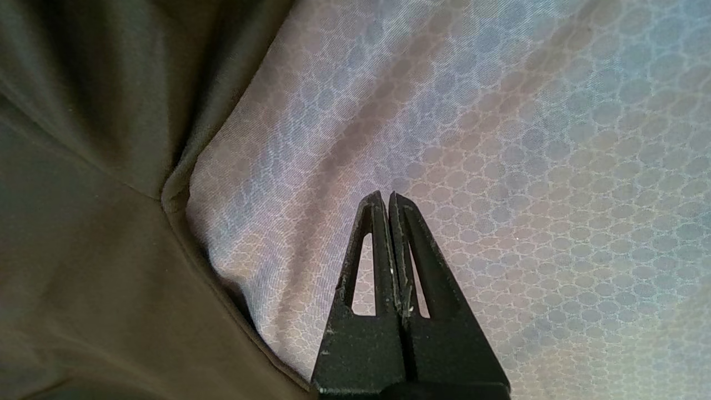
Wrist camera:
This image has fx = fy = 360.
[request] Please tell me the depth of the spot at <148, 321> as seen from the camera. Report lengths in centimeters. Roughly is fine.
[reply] 20
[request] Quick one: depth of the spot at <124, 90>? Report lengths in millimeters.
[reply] 126
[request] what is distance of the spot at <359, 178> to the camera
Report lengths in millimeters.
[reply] 151
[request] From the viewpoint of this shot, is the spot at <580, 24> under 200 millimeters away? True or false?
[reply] True.
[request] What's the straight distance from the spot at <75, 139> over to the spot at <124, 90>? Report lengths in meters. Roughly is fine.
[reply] 0.03
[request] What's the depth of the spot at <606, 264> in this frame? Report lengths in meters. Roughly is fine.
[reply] 0.15
